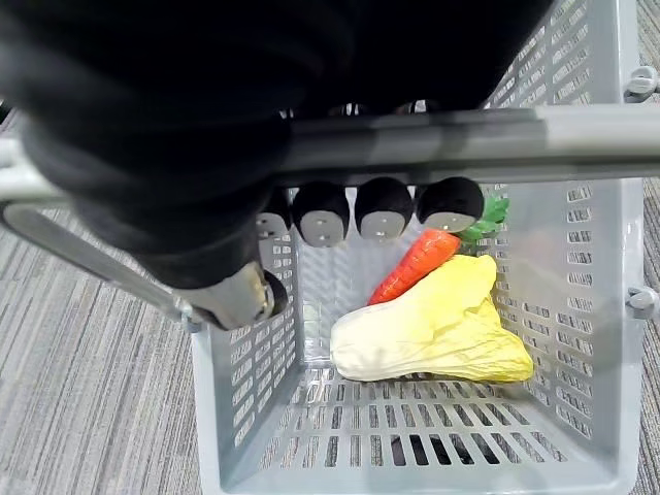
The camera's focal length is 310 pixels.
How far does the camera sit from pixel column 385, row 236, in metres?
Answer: Its depth is about 0.087 m.
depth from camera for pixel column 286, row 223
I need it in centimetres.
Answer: Around 9.0 cm.
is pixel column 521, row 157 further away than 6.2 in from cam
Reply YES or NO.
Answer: NO
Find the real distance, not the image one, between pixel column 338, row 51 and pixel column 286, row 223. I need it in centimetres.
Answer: I get 4.8 cm.
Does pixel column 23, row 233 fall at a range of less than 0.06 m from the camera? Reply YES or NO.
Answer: NO
